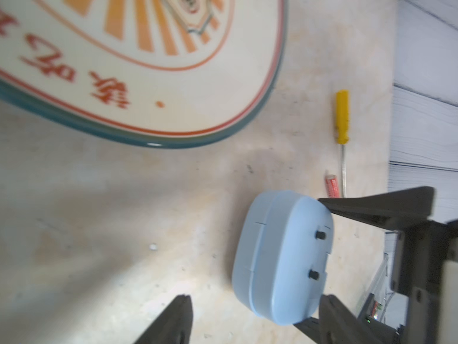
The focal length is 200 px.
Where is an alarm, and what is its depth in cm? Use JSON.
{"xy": [281, 255], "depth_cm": 12.7}
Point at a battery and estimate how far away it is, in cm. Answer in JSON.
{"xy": [332, 185], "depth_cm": 26.7}
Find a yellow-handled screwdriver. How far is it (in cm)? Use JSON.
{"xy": [342, 117], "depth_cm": 27.0}
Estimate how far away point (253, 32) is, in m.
0.13
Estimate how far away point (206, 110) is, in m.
0.12
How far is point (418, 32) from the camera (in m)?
0.52
